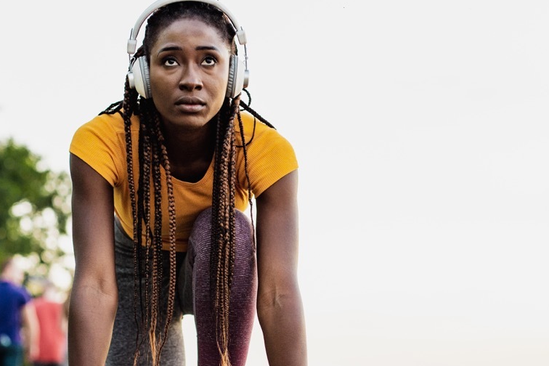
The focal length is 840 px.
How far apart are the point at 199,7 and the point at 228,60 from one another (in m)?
0.21

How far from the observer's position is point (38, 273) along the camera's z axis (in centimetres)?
3278

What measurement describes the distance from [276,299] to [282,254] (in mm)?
147

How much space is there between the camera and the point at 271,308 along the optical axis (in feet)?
8.27

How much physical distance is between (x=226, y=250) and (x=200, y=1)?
2.78 ft

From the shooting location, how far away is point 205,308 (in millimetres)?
2641

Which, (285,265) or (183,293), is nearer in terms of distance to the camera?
(285,265)

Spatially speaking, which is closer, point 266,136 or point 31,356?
point 266,136

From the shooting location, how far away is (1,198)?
28.0 metres

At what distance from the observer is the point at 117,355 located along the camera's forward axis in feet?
10.5

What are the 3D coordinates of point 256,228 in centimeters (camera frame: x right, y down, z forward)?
(-6, 15, 272)

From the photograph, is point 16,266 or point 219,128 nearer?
point 219,128

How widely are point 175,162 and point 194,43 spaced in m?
0.49

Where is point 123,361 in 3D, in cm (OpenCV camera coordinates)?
(-58, 69, 320)

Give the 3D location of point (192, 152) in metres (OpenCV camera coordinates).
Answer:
(-0.29, -0.11, 2.96)

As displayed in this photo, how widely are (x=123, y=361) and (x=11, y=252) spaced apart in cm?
2710

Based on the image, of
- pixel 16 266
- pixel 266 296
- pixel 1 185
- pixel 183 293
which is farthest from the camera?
pixel 1 185

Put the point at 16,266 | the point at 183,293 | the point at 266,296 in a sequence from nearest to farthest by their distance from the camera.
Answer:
the point at 266,296
the point at 183,293
the point at 16,266

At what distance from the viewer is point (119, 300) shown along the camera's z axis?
3.21 m

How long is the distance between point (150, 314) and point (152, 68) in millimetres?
885

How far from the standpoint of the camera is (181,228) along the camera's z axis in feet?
9.97

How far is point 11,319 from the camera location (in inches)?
373

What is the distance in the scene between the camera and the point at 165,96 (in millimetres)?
2709
